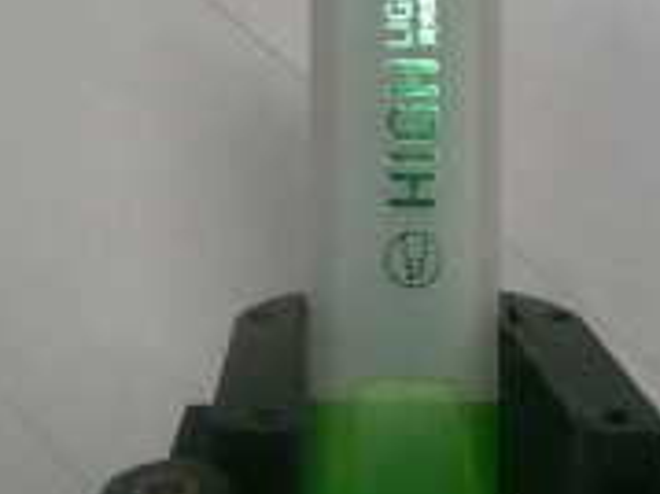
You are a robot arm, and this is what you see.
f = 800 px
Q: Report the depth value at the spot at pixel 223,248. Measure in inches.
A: Close to 6.6 inches.
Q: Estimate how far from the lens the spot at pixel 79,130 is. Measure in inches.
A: Roughly 7.1 inches from the viewpoint.
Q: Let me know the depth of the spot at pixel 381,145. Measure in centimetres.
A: Around 8.8 centimetres.
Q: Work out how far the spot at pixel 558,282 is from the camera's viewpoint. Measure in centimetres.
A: Looks like 16.0 centimetres.
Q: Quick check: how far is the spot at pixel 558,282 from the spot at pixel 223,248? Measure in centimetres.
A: I'd say 6.9 centimetres.
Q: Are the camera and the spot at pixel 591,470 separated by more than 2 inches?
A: Yes.
